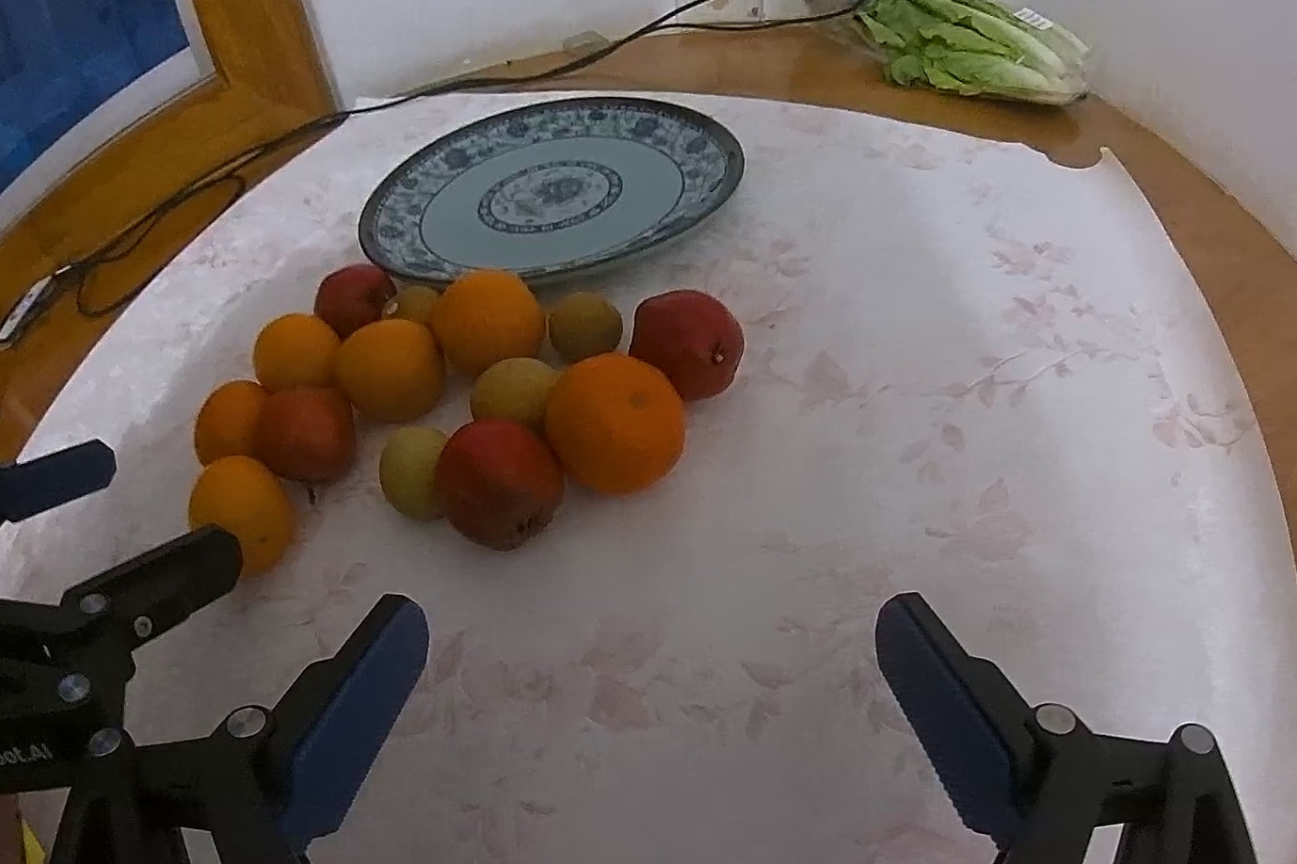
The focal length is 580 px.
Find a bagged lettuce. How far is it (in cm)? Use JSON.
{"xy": [964, 44], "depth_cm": 32.5}
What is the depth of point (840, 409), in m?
0.17
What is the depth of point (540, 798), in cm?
10.9
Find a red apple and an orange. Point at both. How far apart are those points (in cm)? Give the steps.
Red apple: at (687, 332), depth: about 15.2 cm
Orange: at (614, 422), depth: about 13.6 cm
Difference in the image plane: about 3.0 cm
Depth difference = 15.2 - 13.6 = 1.6 cm
Distance = sqrt(difference in the image plane^2 + depth difference^2) = sqrt(3.0^2 + 1.6^2) = 3.4 cm
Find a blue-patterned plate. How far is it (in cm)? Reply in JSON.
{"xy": [583, 184], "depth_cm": 25.1}
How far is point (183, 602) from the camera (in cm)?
9.6
